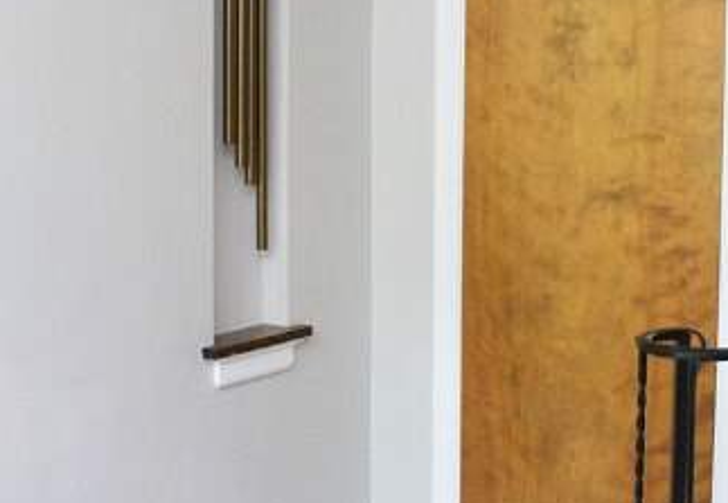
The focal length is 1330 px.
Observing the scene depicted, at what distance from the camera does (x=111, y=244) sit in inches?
120

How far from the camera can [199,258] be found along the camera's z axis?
129 inches

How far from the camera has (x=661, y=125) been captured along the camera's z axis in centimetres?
337

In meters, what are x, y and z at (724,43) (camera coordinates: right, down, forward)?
(0.90, -0.52, 3.25)

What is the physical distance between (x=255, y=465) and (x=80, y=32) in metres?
1.23

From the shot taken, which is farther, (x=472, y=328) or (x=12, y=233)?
(x=472, y=328)

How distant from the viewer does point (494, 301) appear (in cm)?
371

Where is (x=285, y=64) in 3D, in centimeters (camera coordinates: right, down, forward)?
(-20, -49, 351)

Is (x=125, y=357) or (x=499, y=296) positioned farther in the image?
(x=499, y=296)

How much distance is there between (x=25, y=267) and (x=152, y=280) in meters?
0.36

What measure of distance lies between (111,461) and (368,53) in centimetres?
137

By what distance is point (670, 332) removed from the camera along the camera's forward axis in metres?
2.65

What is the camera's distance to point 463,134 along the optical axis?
3713 millimetres

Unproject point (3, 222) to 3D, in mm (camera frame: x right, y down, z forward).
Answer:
(-723, -62, 2805)

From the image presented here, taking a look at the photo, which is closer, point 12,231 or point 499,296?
point 12,231

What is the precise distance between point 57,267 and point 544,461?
1.46 meters

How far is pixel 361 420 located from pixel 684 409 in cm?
155

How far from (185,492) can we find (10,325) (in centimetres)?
71

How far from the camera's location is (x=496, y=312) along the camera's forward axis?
3710 millimetres

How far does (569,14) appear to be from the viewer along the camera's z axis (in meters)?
3.49

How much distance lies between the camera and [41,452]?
2943 mm
